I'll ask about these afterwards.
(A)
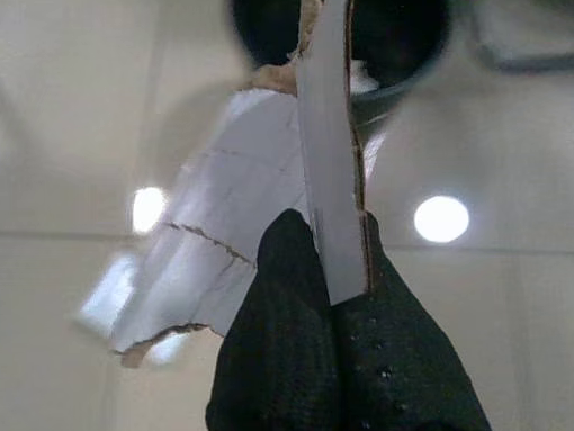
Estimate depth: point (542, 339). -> 63.6 centimetres
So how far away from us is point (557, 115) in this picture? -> 78.6 centimetres
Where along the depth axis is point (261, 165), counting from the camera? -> 16.2 centimetres
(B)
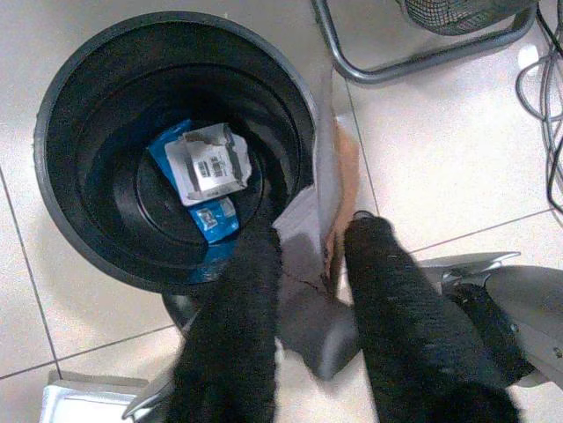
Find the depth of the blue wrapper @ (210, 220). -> 54.7 centimetres
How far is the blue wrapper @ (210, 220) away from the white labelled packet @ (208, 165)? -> 9.1 centimetres
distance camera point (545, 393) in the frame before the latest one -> 61.7 centimetres
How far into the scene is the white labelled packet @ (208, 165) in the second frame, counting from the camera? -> 50.4 centimetres
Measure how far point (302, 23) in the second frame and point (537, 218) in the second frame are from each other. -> 56.0 centimetres
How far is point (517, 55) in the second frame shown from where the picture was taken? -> 65.5 centimetres
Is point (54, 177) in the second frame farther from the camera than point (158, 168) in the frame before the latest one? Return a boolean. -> false
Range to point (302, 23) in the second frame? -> 56.9 centimetres
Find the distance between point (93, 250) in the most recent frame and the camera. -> 30.0 centimetres
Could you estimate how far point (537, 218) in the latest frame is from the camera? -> 67.0 centimetres
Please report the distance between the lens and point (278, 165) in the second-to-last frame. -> 16.0 centimetres
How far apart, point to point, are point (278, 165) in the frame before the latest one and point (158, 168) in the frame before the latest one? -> 55.7 centimetres
